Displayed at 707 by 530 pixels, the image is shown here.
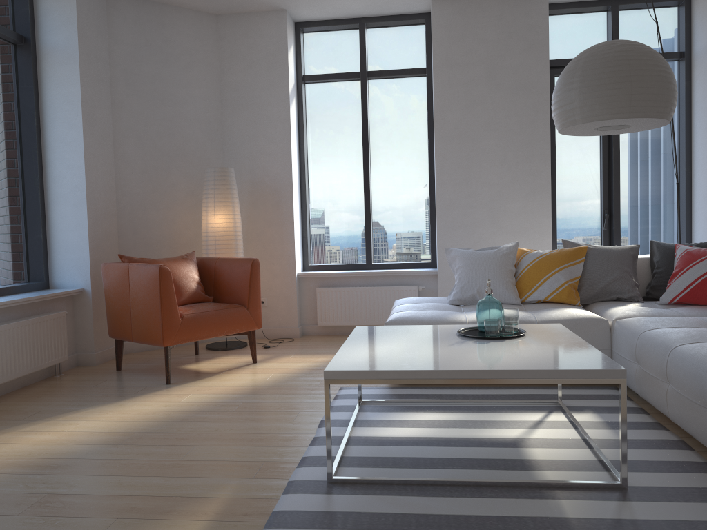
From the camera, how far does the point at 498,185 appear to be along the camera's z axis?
213 inches

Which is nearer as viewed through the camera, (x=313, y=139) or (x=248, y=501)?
(x=248, y=501)

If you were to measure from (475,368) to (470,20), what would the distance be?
4043 mm

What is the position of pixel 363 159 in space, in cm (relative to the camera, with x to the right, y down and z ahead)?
(10, -101, 587)

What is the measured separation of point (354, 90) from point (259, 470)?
4.32 metres

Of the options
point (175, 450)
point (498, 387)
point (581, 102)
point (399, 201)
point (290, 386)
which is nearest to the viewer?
point (175, 450)

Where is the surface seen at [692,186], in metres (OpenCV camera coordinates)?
(3.06, -0.71, 5.52)

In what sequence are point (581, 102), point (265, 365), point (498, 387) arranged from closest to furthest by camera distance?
point (581, 102), point (498, 387), point (265, 365)

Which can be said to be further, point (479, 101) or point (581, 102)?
point (479, 101)

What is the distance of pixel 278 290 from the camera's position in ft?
18.7

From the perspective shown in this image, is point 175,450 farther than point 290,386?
No

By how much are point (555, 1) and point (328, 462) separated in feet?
16.0

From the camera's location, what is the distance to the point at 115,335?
4381mm

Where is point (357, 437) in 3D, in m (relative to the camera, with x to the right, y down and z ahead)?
(0.02, 0.80, 2.83)

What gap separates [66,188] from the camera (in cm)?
467

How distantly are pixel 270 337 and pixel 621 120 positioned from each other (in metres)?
3.71

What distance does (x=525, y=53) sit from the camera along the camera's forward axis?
5.32m

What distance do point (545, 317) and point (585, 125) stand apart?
1192 millimetres

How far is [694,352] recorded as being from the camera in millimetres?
2587

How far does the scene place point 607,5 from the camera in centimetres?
554

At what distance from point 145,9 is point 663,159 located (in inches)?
190

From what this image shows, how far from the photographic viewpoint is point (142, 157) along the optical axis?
5225 millimetres

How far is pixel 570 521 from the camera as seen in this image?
1965mm
